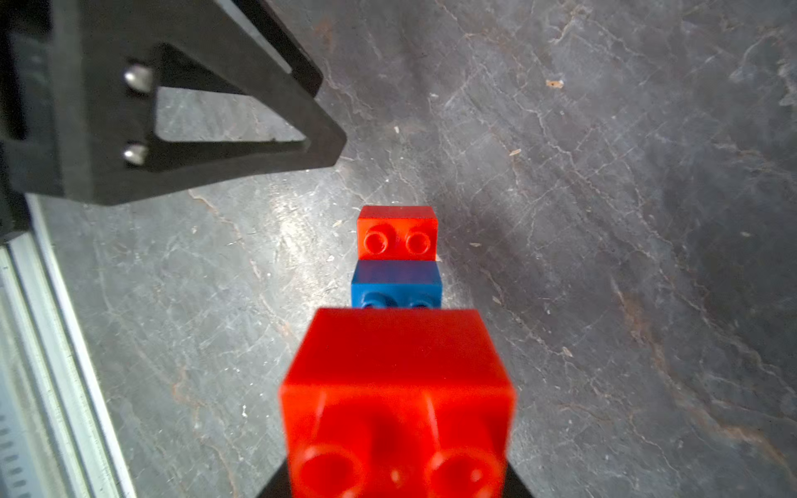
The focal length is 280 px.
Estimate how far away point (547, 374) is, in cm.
16.3
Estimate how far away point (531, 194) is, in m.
0.160
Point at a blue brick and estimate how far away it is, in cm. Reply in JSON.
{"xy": [388, 284], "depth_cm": 9.7}
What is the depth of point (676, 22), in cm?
14.3
